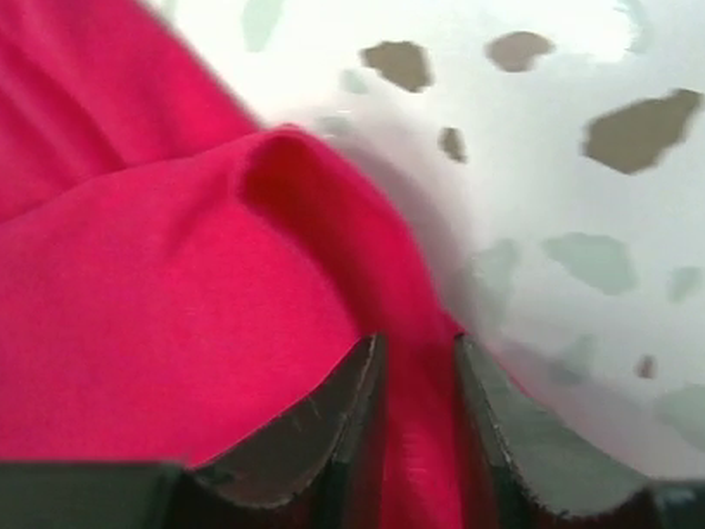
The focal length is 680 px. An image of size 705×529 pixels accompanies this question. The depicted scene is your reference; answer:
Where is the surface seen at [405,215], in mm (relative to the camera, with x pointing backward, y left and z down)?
(-166, -13, -12)

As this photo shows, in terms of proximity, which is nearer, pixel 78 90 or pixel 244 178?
pixel 244 178

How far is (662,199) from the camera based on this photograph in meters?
0.136

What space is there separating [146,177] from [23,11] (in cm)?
6.5

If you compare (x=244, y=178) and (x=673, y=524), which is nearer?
(x=673, y=524)

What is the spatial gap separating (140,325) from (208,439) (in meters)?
0.037

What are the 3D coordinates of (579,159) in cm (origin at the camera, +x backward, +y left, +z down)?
(-14.4, -4.9, -2.3)

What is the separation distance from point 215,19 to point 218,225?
57 millimetres

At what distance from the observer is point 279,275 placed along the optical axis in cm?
17.3

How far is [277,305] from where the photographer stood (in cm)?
17.5

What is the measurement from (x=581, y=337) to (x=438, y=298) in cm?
3.6

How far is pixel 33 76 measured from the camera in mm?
208

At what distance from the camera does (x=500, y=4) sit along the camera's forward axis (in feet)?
0.486

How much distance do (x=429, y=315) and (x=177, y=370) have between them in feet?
0.255

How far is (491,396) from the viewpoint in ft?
0.337

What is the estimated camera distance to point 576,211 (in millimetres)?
146

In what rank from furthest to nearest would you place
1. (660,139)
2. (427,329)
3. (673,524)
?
1. (427,329)
2. (660,139)
3. (673,524)

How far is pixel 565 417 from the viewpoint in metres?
0.153

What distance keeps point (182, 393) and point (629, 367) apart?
12.1cm

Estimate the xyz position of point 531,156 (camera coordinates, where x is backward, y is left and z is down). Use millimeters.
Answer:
(-149, -40, -24)

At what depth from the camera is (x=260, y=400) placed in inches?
7.20

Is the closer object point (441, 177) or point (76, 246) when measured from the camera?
point (441, 177)

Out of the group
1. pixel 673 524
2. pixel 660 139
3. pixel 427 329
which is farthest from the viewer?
pixel 427 329
